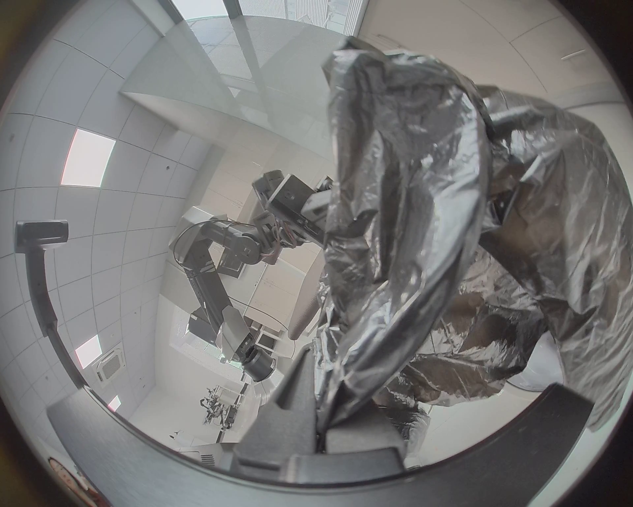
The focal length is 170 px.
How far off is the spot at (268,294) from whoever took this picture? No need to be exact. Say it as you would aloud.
Two thousand nine hundred fifty-two millimetres.
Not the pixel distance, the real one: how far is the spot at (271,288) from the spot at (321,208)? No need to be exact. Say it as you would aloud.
Two thousand nine hundred twenty millimetres.
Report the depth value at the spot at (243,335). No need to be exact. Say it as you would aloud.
Four hundred thirty-one millimetres.
